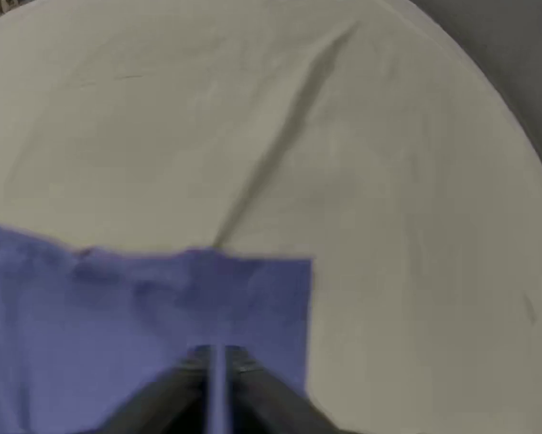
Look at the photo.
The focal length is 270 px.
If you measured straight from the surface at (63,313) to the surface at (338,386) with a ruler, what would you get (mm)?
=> About 217 millimetres
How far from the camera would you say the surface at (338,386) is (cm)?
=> About 17 centimetres
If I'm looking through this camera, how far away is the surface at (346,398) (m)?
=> About 0.17 metres
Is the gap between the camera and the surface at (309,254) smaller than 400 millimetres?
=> Yes
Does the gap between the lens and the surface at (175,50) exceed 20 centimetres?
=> Yes
